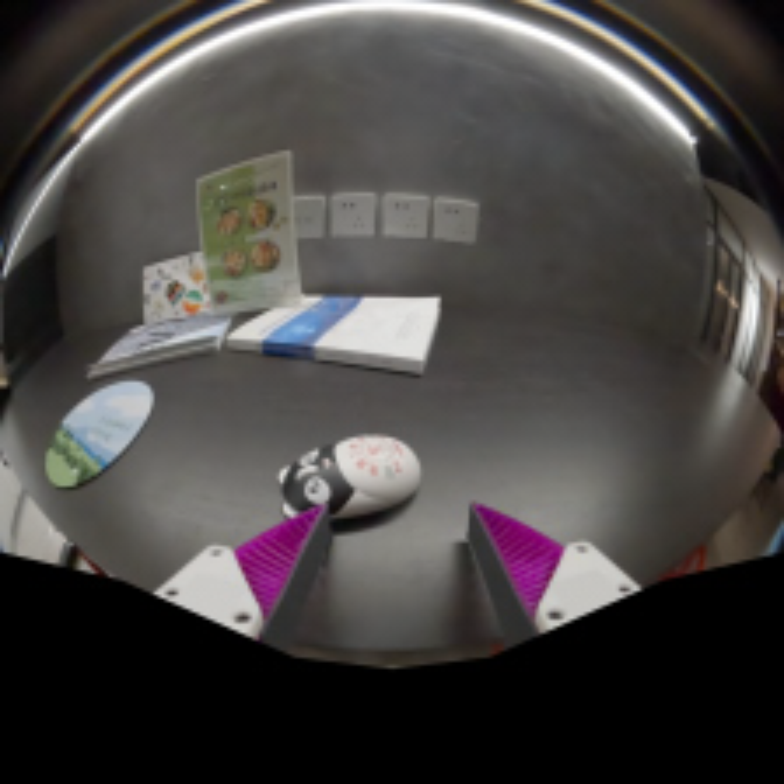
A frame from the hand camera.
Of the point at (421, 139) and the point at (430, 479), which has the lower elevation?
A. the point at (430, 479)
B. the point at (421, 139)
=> A
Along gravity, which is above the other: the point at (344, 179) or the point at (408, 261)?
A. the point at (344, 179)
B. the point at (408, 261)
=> A
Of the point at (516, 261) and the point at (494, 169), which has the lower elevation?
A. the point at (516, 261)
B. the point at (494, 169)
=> A
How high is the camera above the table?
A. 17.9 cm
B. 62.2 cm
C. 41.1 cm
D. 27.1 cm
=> A
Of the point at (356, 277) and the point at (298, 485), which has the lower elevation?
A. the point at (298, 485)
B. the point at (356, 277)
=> A
